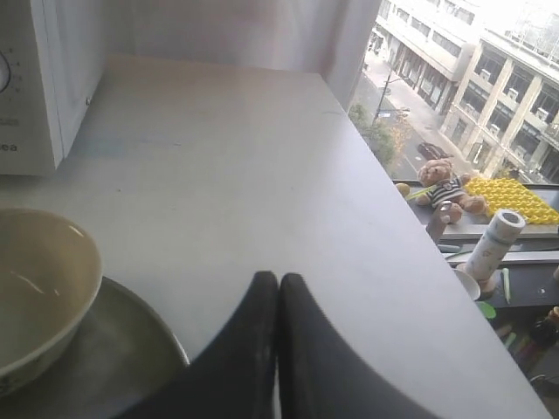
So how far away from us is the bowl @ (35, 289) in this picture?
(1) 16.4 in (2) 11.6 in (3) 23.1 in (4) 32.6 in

(2) 11.6 in

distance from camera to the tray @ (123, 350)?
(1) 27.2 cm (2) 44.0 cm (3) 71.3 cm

(1) 27.2 cm

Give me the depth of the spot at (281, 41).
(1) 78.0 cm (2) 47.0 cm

(1) 78.0 cm

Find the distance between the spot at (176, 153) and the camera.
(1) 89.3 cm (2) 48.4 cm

(2) 48.4 cm

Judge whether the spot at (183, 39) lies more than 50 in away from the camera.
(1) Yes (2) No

(2) No

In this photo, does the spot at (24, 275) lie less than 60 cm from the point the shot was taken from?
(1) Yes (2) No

(1) Yes

